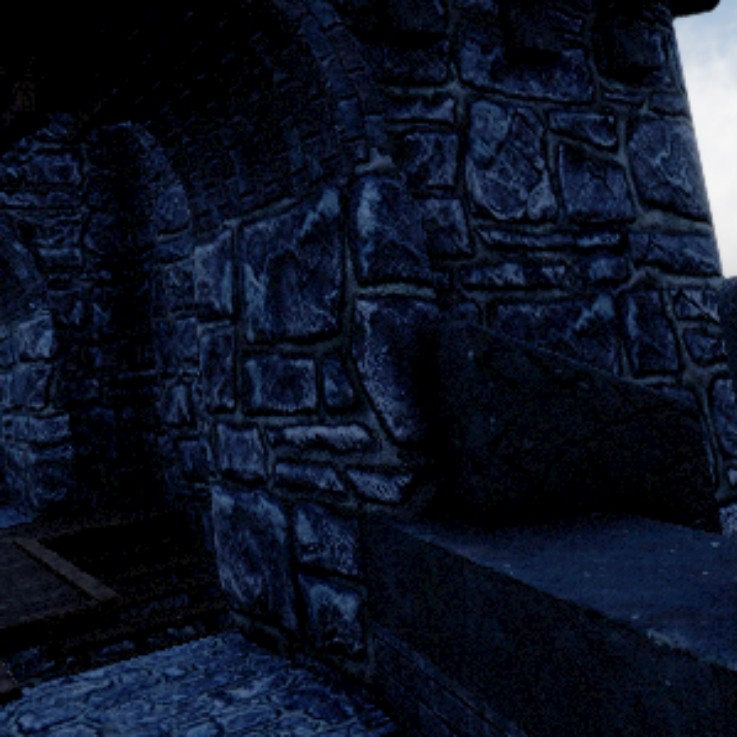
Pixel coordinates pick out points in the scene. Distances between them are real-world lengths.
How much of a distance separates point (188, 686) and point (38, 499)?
6.60m

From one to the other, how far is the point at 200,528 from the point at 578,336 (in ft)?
21.1

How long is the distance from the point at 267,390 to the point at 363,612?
4.67ft

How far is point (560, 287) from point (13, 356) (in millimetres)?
9071

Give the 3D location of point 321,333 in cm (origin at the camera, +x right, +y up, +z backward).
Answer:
(-28, 22, -454)

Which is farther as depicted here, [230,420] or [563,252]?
[230,420]

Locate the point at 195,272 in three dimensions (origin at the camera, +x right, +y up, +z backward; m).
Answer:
(-1.33, 0.75, -5.88)

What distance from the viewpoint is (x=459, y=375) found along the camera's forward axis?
3801 millimetres

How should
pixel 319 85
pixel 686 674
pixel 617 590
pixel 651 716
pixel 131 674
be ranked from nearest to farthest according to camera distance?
pixel 686 674 < pixel 651 716 < pixel 617 590 < pixel 319 85 < pixel 131 674

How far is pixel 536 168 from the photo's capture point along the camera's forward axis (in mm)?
5088

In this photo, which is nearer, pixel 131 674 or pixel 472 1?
pixel 472 1

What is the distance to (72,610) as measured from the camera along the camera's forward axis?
6.43m

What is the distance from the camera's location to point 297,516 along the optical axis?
4964mm

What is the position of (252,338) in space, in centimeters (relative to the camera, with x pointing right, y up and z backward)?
(-78, 22, -522)

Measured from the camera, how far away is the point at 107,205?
11.4 metres

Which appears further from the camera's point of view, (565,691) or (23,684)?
(23,684)

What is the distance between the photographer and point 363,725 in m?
4.30

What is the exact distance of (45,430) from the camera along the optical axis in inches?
417

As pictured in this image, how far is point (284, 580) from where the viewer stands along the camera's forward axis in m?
5.16

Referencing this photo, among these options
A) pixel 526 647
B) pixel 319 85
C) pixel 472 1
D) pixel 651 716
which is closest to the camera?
pixel 651 716

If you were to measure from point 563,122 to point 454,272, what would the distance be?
4.94ft

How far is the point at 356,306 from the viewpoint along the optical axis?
424 cm

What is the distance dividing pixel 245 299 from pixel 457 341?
1.96m
